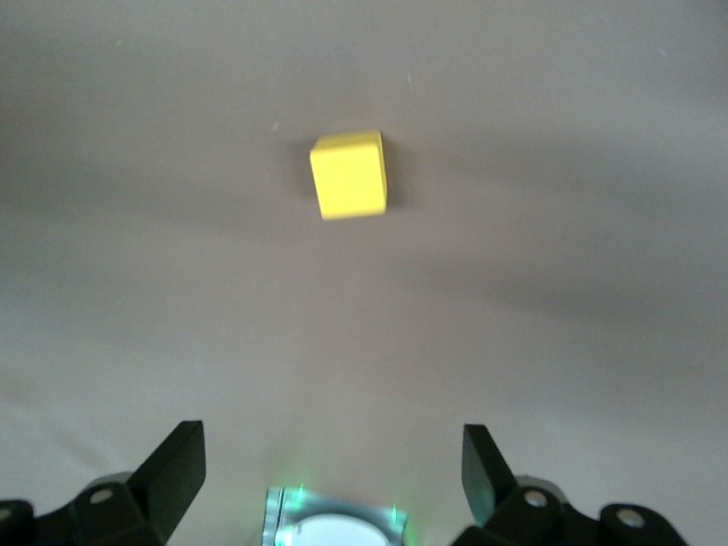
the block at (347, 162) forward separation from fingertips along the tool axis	6.3 in
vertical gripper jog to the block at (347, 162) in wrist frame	4.8 in up
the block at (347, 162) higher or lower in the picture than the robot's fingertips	higher
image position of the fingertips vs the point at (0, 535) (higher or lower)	higher
